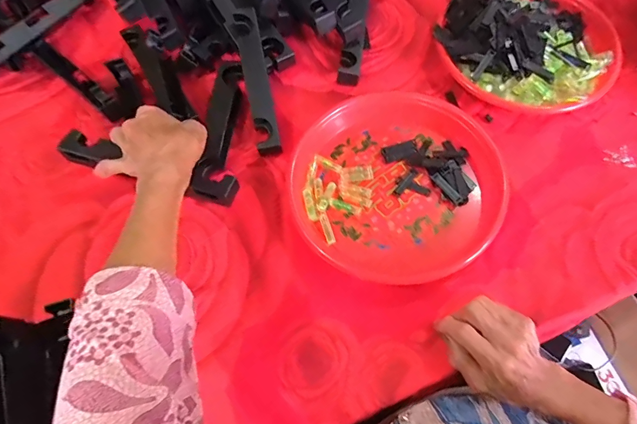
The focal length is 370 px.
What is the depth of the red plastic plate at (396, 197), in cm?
44.6
